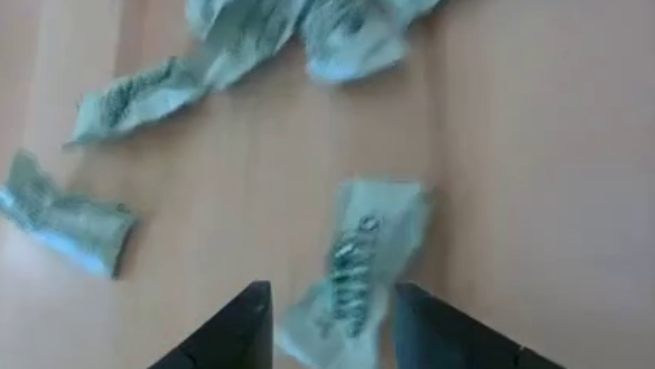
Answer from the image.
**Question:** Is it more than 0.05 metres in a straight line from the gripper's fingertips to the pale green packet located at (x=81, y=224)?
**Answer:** yep

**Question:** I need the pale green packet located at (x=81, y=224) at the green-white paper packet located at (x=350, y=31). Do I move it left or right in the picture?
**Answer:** right

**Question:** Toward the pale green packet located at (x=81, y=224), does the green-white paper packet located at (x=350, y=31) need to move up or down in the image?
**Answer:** down

